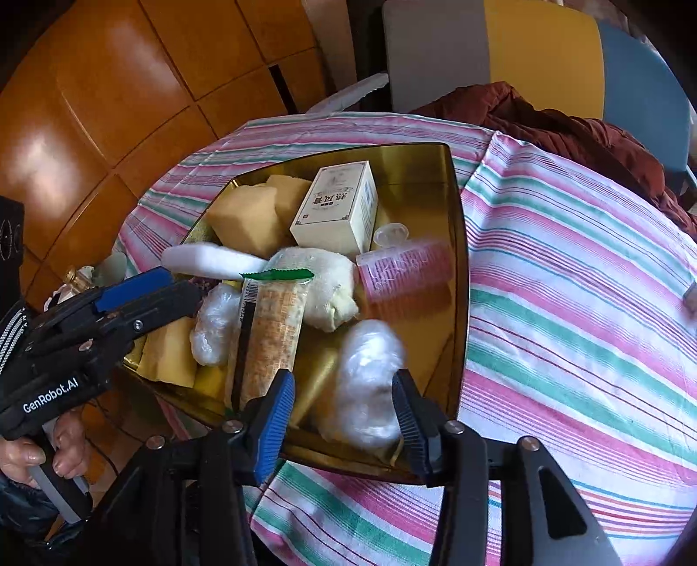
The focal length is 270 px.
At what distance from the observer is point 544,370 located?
140 millimetres

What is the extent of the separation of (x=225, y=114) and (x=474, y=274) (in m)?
1.078

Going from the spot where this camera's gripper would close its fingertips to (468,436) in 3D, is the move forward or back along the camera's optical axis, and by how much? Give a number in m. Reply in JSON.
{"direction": "back", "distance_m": 0.060}

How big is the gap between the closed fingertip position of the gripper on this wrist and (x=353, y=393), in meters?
0.010

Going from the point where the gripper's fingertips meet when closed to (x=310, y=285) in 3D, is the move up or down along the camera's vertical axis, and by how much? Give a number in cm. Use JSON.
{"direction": "up", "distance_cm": 4.9}

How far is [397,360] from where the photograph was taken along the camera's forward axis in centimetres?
13.6

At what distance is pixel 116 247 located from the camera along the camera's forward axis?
1.698 feet

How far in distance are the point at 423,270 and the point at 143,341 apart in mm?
260

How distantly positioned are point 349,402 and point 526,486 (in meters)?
0.095

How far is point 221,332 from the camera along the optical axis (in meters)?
0.196

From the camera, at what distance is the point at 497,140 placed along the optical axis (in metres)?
0.283

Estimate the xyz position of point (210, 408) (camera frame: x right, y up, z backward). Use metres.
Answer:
(-0.107, -0.085, -0.188)

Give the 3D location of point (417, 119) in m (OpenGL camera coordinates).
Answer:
(0.130, 0.321, -0.369)

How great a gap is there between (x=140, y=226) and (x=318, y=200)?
0.581 meters

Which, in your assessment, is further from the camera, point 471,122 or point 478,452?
point 471,122

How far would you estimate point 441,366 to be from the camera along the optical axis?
0.164m

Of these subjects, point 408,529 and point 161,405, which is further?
point 161,405

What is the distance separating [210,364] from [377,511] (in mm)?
165

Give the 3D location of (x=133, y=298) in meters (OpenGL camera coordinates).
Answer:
(-0.143, 0.004, -0.142)

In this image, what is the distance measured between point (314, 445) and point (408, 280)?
0.126 m

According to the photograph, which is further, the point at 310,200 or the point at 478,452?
the point at 310,200

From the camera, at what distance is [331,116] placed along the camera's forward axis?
47.4 centimetres

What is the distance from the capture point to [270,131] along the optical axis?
0.536 meters

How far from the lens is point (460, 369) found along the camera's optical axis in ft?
0.367

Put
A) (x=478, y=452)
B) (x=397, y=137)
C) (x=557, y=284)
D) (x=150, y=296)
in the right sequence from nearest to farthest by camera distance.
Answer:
(x=478, y=452) → (x=150, y=296) → (x=557, y=284) → (x=397, y=137)

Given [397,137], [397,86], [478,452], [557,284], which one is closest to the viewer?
[478,452]

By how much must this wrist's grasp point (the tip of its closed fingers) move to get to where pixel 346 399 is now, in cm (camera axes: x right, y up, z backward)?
(0.1, -1.2, -0.2)
